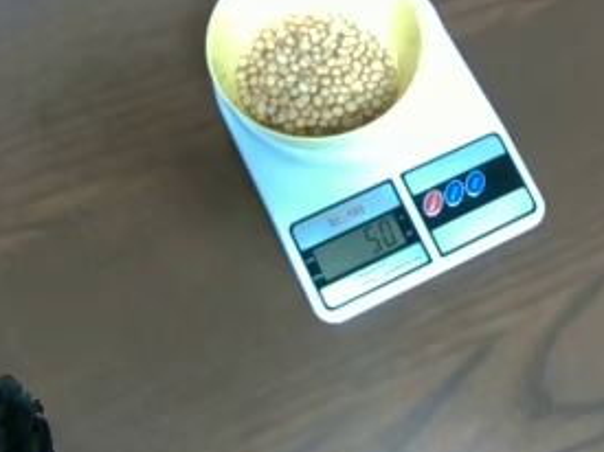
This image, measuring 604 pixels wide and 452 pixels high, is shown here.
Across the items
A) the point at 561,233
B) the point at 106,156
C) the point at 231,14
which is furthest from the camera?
the point at 106,156

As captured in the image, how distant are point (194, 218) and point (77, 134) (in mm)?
95

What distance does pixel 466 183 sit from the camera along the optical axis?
0.420 m

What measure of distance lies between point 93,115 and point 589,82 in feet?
1.068

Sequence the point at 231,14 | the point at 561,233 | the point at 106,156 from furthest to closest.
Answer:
the point at 106,156 → the point at 561,233 → the point at 231,14

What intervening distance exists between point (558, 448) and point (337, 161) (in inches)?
8.10

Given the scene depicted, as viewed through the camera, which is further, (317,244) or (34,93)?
(34,93)

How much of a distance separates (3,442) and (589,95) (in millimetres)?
438

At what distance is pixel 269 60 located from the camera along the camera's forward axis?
0.417 meters

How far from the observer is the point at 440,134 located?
428mm

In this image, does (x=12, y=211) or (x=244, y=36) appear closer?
(x=244, y=36)

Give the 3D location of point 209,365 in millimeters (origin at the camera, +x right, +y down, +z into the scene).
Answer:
(-50, 78, 418)

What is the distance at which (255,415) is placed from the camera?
409 mm

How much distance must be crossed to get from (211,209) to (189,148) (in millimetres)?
44

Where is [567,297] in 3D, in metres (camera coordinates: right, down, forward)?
(0.159, 0.043, 0.415)

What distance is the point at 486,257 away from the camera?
42.5 cm

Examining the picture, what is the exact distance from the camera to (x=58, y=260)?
0.442 meters

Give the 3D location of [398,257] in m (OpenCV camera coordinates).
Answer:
(0.057, 0.018, 0.413)

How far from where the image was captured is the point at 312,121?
405 millimetres

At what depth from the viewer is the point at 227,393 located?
1.356ft

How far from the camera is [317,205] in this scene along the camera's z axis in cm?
41.9

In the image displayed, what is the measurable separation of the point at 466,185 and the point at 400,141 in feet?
0.156
